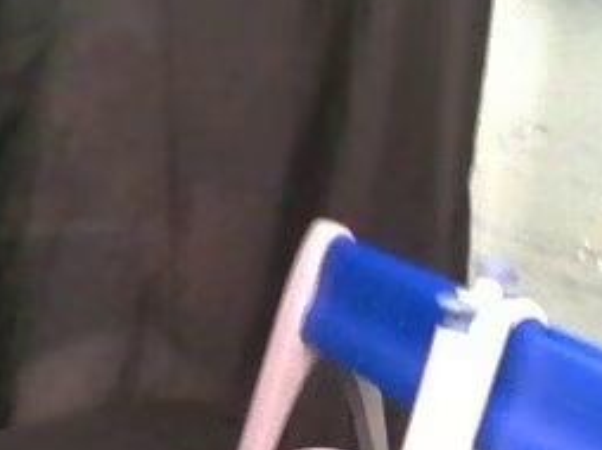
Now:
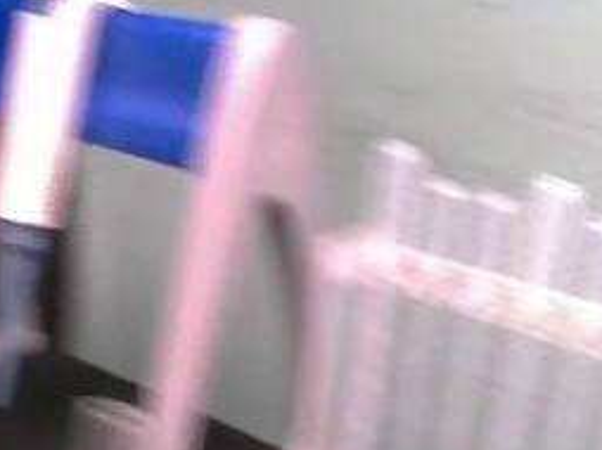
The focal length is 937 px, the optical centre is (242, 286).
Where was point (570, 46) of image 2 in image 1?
out of view
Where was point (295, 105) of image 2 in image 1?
out of view
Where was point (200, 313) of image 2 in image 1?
out of view
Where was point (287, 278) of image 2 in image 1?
out of view
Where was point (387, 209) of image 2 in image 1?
out of view
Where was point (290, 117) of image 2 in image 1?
out of view
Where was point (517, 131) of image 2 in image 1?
out of view
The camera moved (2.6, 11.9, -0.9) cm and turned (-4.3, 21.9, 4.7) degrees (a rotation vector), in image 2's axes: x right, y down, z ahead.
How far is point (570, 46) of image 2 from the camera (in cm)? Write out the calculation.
Match in image 1: out of view, so can't triangulate
Depth ~ 72.2 cm
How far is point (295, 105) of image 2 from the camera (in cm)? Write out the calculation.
Match in image 1: out of view, so can't triangulate
Depth ~ 43.5 cm
